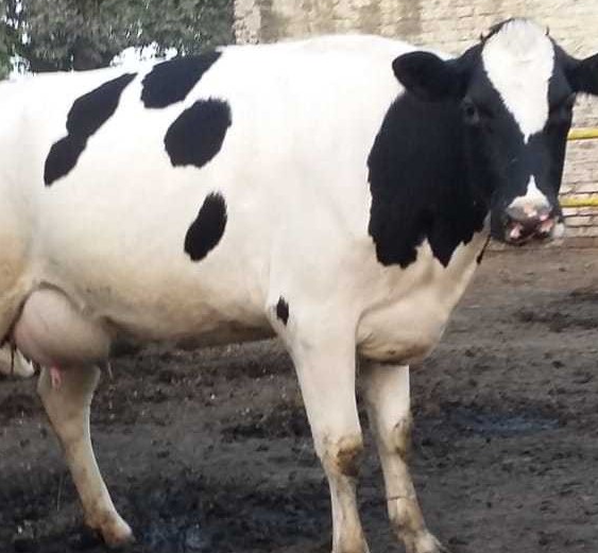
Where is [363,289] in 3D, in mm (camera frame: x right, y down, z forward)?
(192, 38, 4013)

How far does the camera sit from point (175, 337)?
445 cm

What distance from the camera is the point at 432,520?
15.8 ft

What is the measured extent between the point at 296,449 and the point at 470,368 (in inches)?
76.0

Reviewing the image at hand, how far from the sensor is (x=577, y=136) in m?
9.57

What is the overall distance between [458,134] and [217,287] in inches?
34.5

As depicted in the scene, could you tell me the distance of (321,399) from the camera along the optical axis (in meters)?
4.05

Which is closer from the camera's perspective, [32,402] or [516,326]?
[32,402]

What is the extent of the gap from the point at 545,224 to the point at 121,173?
4.77 ft

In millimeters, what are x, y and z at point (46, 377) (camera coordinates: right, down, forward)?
(-942, 376, 5014)

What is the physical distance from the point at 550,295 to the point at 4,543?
22.8 feet

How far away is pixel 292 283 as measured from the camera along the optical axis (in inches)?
158

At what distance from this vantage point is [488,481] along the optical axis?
5.30m

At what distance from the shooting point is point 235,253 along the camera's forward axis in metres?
4.14

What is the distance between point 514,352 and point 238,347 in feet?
5.88

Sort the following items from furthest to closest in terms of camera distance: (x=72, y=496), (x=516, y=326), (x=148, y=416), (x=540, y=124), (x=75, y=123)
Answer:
(x=516, y=326), (x=148, y=416), (x=72, y=496), (x=75, y=123), (x=540, y=124)

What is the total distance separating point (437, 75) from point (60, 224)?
1.36 metres

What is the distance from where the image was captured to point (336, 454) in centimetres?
407

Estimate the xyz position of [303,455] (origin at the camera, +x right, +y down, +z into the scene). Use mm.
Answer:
(18, 775, 5832)

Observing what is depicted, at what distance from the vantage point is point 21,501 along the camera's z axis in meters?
5.41

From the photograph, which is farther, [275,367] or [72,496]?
[275,367]

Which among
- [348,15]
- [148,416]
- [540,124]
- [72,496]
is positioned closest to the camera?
[540,124]
